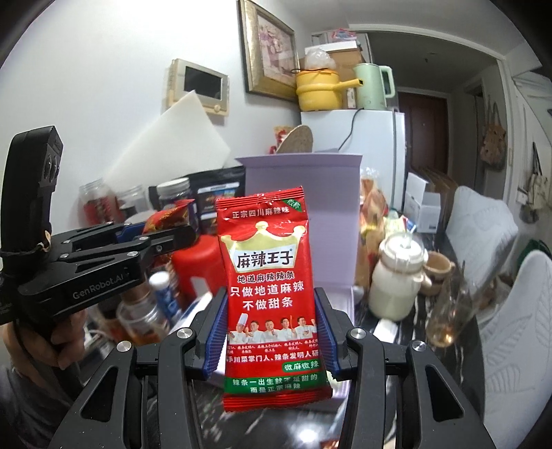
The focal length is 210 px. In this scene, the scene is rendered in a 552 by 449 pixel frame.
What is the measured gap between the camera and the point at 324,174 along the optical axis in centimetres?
37.0

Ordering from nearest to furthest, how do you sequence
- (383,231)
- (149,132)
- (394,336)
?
(394,336)
(383,231)
(149,132)

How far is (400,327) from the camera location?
12.77 inches

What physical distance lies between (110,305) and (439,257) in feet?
2.276

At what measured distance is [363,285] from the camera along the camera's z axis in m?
0.378

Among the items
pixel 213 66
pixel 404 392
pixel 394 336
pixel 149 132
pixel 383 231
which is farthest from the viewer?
pixel 213 66

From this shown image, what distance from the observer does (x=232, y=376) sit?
88mm

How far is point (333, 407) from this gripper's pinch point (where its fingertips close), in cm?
22.2

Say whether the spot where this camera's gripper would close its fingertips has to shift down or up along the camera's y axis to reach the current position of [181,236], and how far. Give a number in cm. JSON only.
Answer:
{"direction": "up", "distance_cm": 3.6}

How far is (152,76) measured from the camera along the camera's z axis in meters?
0.361

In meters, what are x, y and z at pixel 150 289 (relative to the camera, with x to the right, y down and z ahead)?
(-0.193, 0.085, 0.290)

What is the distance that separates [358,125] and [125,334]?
1090 millimetres

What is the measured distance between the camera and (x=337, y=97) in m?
0.814

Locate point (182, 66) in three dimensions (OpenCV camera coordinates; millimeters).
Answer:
(-243, -462, 403)

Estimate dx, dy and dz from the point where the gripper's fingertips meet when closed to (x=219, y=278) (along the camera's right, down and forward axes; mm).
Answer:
(-95, 40, 241)

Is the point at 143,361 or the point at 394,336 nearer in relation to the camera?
the point at 143,361

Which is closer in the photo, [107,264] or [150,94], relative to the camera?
[107,264]

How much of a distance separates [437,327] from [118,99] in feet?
2.607

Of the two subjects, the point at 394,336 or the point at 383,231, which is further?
the point at 383,231

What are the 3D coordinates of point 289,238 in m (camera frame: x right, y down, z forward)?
(0.010, 0.002, 0.123)

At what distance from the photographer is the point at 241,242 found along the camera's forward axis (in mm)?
124

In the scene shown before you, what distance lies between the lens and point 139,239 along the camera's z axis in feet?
0.398

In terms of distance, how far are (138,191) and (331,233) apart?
367 millimetres

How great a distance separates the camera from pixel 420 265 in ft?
0.936

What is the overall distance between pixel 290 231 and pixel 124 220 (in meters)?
0.364

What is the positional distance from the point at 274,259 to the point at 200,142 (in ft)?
1.752

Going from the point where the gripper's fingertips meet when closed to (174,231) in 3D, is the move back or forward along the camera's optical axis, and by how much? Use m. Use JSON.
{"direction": "forward", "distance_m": 0.021}
